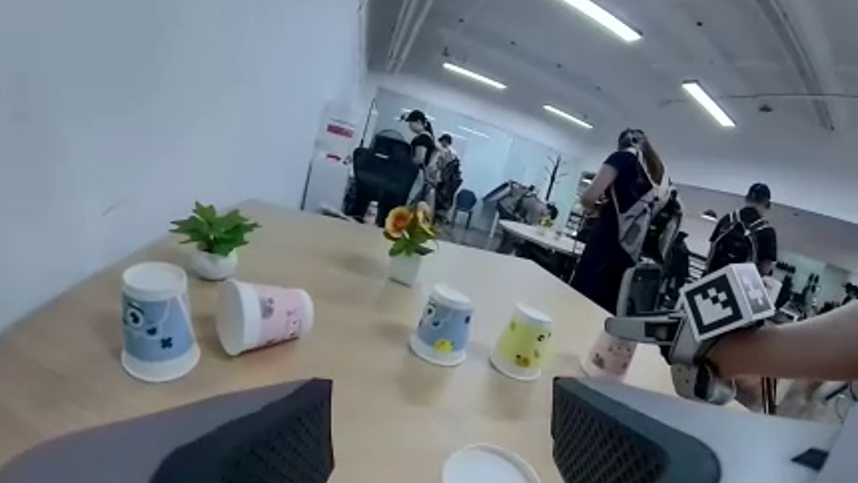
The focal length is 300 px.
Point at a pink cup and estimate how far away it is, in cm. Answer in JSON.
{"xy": [256, 316], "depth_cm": 24.2}
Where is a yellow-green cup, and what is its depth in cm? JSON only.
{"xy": [521, 348], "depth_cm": 35.7}
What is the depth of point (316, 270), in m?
0.503
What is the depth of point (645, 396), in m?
0.062
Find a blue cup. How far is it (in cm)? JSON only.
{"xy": [441, 334], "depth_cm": 34.3}
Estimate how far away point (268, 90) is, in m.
0.884
